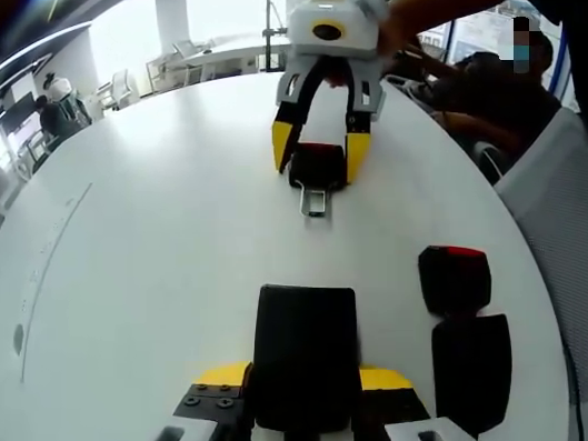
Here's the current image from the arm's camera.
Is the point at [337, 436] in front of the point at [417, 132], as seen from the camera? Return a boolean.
true

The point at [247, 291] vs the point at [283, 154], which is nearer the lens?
the point at [247, 291]

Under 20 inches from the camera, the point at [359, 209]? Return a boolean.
true

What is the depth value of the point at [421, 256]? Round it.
approximately 6 inches

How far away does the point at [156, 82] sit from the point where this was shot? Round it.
approximately 131 inches

